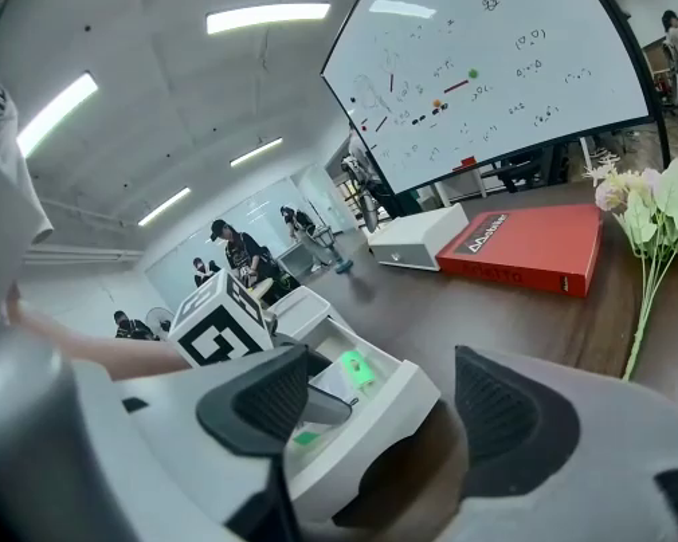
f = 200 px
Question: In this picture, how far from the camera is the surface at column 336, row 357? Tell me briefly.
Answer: Maybe 331mm.

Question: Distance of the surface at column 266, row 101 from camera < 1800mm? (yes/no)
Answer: no

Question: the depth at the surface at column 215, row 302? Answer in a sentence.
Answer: It's roughly 154mm from the lens.

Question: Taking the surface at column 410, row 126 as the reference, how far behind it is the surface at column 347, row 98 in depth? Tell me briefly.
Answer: Something like 181mm.

